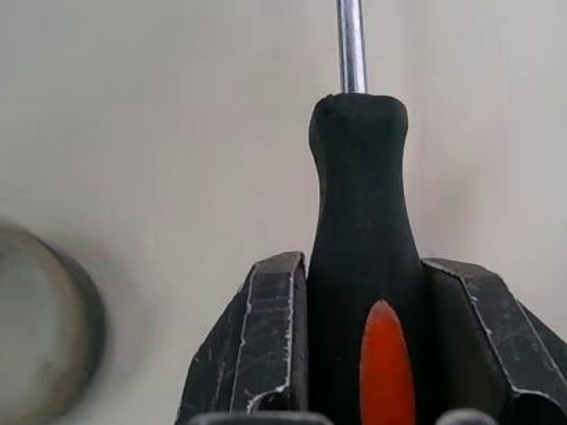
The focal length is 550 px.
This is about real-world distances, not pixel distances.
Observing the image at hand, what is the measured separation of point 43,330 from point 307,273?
72mm

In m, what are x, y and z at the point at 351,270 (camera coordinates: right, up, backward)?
(0.011, -0.009, -0.087)

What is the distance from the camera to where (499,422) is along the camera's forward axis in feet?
0.19

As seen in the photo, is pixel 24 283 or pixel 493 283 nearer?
pixel 493 283

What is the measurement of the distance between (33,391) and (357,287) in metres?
0.08

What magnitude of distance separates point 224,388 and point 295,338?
0.01 meters

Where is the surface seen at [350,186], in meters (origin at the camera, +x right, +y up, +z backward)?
(0.012, 0.004, -0.094)

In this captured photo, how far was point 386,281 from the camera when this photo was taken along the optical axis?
0.09 m

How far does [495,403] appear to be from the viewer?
60 millimetres

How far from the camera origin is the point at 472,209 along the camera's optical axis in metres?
0.14

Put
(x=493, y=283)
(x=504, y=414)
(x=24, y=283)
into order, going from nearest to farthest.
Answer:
(x=504, y=414)
(x=493, y=283)
(x=24, y=283)

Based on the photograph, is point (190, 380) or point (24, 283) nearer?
point (190, 380)

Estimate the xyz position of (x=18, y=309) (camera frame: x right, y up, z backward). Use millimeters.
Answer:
(-62, -23, -130)

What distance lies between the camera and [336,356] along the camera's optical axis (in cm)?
8.1

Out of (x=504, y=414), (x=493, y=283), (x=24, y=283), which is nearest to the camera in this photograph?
(x=504, y=414)

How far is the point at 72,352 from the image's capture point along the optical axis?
12.6cm

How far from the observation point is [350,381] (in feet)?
0.26

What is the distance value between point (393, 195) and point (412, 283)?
1.6 cm

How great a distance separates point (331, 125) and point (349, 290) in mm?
30

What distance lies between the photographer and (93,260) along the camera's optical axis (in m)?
0.14

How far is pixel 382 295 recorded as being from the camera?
85 mm

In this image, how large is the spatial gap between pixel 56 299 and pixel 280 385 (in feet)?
0.29

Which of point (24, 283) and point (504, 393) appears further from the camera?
point (24, 283)
